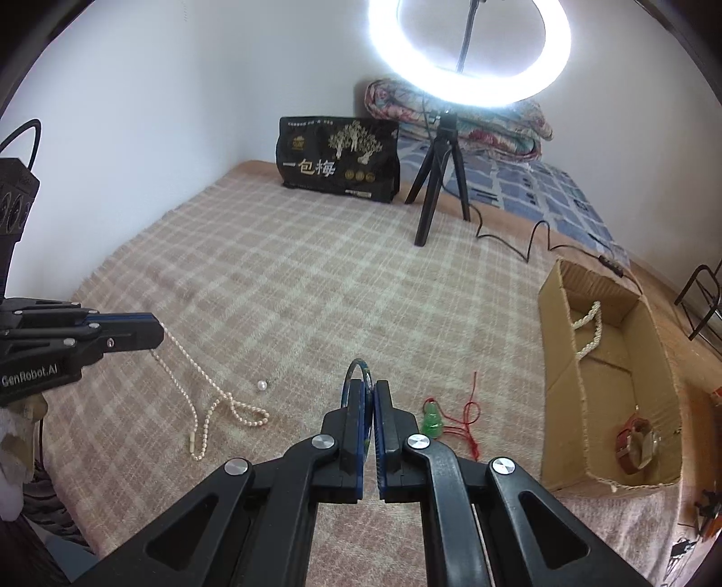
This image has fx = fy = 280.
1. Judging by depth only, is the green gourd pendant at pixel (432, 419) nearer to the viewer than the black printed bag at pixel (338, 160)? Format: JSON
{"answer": true}
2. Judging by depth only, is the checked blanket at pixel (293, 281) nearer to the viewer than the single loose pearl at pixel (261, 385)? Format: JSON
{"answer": false}
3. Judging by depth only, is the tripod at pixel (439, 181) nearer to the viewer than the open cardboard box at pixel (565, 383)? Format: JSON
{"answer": false}
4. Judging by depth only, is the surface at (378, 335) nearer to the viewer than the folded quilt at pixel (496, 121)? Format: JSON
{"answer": true}
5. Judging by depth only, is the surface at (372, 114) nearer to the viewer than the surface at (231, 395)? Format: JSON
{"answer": false}
